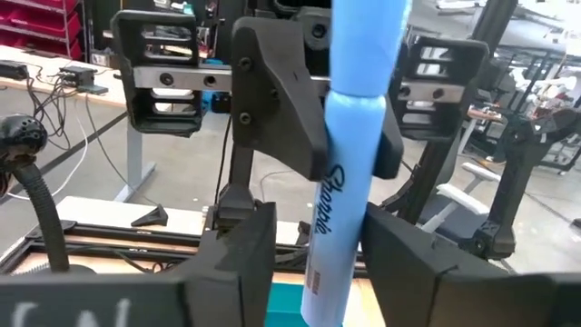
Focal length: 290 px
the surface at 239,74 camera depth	13 centimetres.
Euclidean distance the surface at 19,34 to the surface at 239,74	489 centimetres.
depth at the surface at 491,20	46 centimetres.
